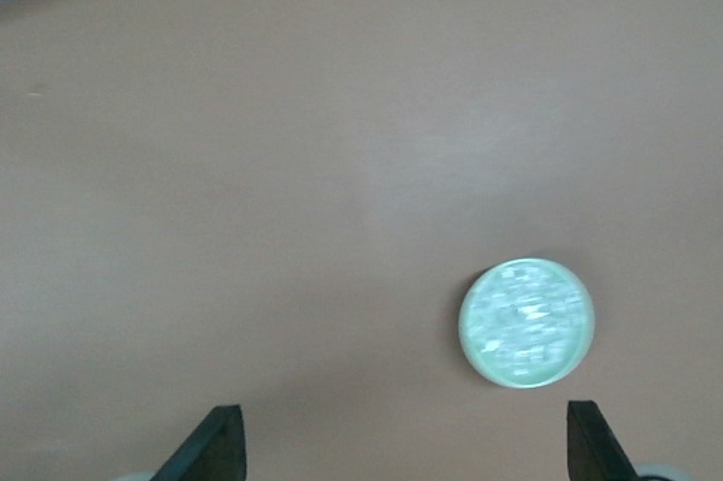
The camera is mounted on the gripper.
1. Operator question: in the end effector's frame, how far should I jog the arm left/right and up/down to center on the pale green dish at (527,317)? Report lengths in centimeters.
The gripper should go 10.4cm right and 10.0cm down.
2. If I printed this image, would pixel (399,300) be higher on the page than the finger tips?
Yes.
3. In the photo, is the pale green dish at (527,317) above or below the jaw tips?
The pale green dish at (527,317) appears above the jaw tips in the photo.
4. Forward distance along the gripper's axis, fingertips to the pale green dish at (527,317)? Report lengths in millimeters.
410mm from the fingertips.
